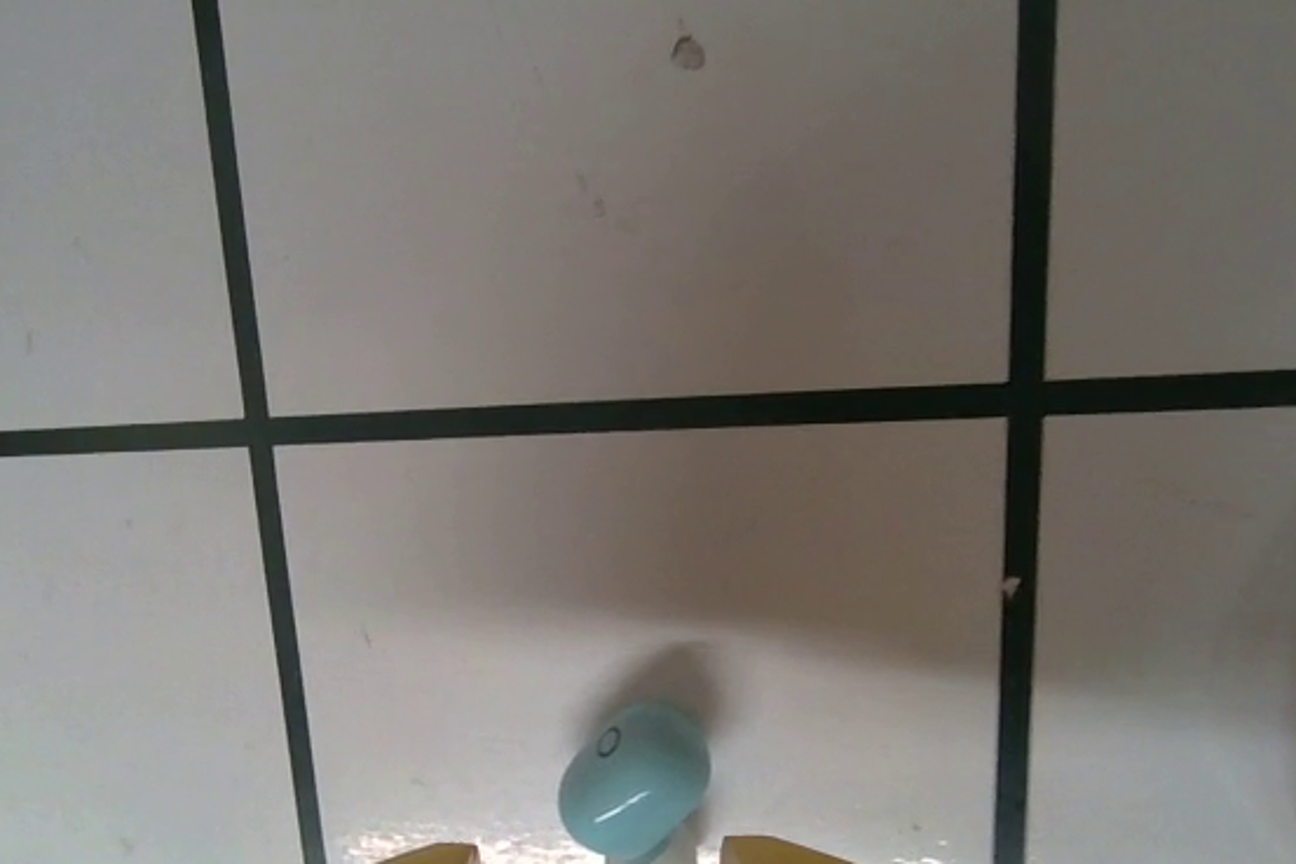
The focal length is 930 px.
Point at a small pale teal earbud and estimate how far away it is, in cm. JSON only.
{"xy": [636, 783], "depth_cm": 11.4}
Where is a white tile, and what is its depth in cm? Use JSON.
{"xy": [505, 207], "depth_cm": 11.5}
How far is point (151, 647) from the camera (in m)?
0.143
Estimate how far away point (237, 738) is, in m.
0.143
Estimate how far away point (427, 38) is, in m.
0.113
